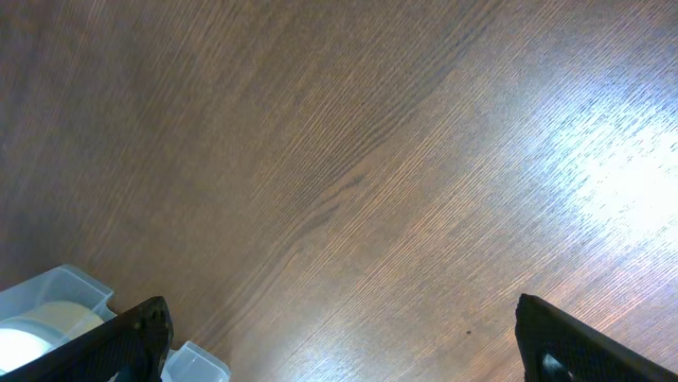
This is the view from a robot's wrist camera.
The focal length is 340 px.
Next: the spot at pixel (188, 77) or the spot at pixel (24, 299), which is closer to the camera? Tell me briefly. Should be the spot at pixel (188, 77).
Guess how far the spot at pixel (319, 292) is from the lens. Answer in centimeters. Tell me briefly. Approximately 36cm.
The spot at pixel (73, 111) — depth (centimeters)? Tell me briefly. I'd estimate 34cm.
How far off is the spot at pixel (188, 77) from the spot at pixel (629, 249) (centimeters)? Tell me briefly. Straight line: 43cm.
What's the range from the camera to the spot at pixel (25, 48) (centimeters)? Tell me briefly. Around 32cm.
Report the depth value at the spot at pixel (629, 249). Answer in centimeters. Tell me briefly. 31cm or so.
